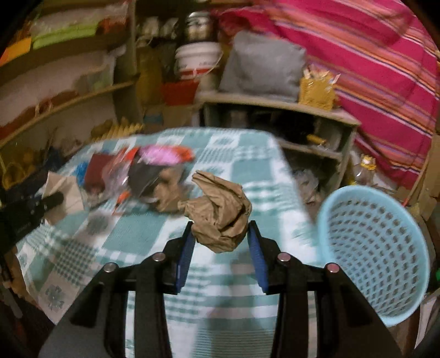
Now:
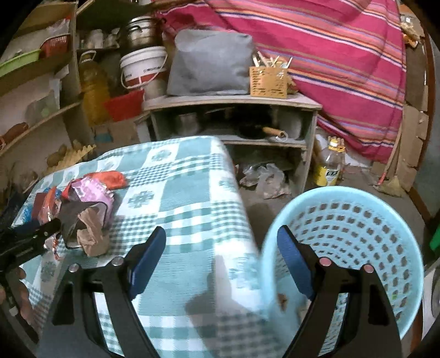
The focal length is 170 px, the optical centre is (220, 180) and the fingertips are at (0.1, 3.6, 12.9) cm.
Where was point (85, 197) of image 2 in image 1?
[155, 162]
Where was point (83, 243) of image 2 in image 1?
[163, 197]
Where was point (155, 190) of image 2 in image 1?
[224, 167]
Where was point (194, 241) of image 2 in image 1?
[262, 208]
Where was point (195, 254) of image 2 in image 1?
[264, 217]
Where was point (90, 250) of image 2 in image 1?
[167, 205]
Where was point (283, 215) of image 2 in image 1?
[329, 201]
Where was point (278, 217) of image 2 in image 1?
[326, 202]
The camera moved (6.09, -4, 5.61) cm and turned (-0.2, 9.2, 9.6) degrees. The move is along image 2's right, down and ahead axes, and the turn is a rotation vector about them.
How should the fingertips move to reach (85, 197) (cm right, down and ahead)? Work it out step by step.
Same point in image 1: (155, 162)
Lens distortion: too large to triangulate
Estimated depth ≈ 23.0 cm
Right of the camera ≈ -24.1 cm
Down from the camera ≈ 3.1 cm
Offset = (right, down, depth) − fingertips = (-24.1, 3.1, 23.0) − (0.1, 3.6, 12.9) = (-24.2, -0.5, 10.1) cm
Is that point where the fingertips would close? no
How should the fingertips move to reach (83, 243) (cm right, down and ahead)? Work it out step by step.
Same point in image 1: (163, 197)
Lens distortion: too large to triangulate
Estimated depth ≈ 14.1 cm
Right of the camera ≈ -16.4 cm
Down from the camera ≈ 7.5 cm
Offset = (right, down, depth) − fingertips = (-16.4, 7.5, 14.1) − (0.1, 3.6, 12.9) = (-16.5, 3.9, 1.2) cm
Is that point where the fingertips would close? no
